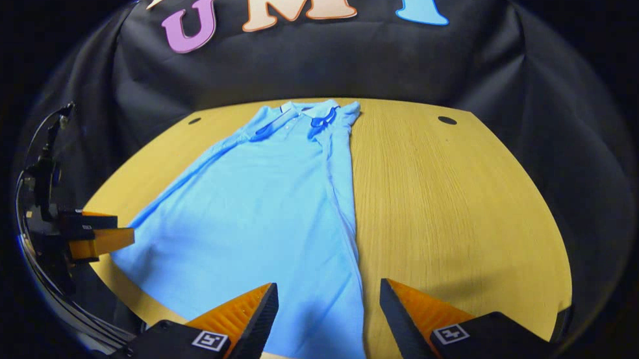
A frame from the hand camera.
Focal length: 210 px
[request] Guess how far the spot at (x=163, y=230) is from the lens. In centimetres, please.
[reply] about 24.7 centimetres
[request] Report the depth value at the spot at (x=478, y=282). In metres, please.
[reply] about 0.148 metres
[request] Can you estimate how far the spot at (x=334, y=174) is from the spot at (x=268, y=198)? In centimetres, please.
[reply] about 10.6 centimetres
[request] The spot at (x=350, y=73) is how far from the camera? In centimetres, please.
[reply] about 59.3 centimetres
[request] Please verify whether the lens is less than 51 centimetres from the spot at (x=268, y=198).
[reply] yes
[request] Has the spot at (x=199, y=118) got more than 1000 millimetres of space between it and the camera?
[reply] no
